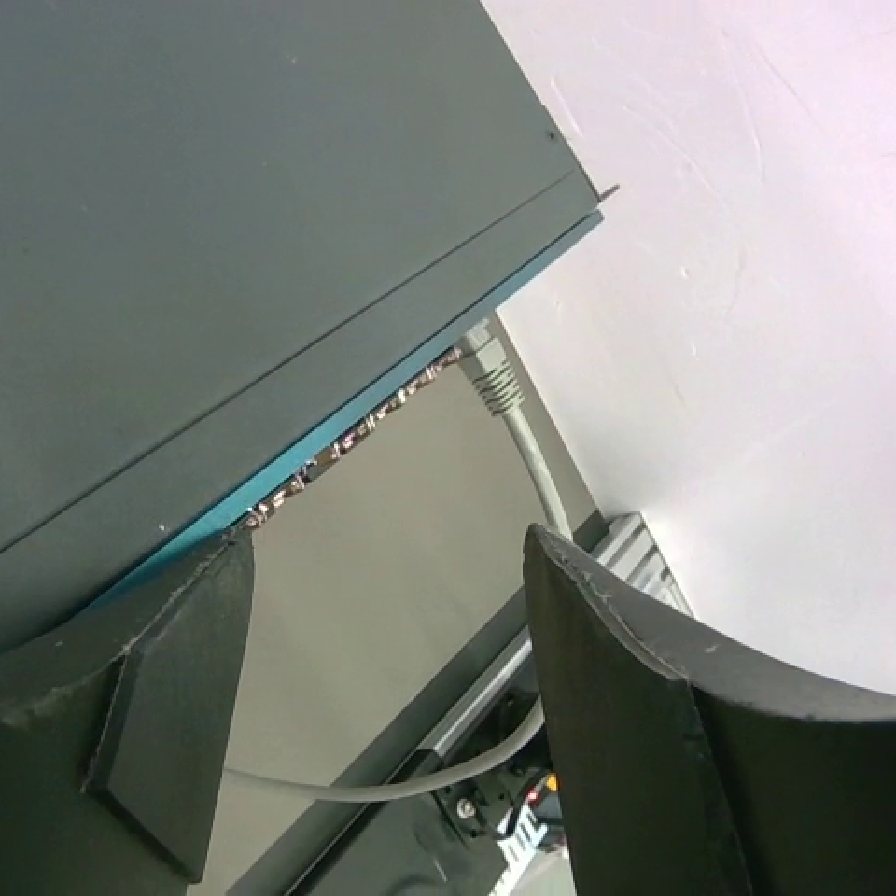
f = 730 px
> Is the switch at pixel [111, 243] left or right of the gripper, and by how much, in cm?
left 5.6 centimeters
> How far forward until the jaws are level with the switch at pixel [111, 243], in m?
about 0.045 meters
